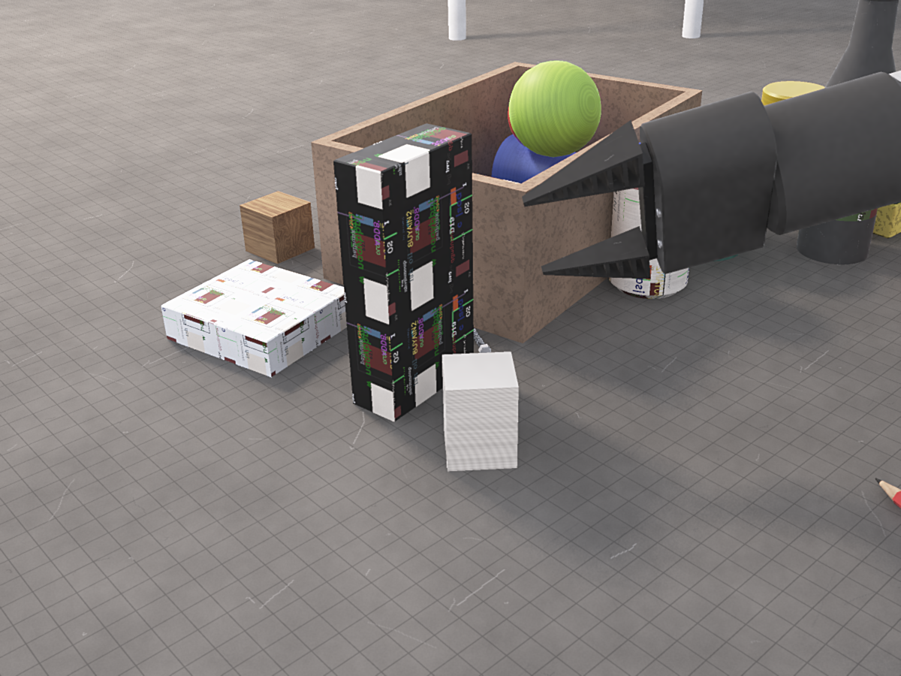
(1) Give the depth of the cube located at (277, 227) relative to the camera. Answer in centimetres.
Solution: about 85.0 centimeters
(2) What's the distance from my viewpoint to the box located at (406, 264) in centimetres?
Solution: about 60.5 centimeters
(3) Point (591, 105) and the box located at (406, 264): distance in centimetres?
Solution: about 28.7 centimeters
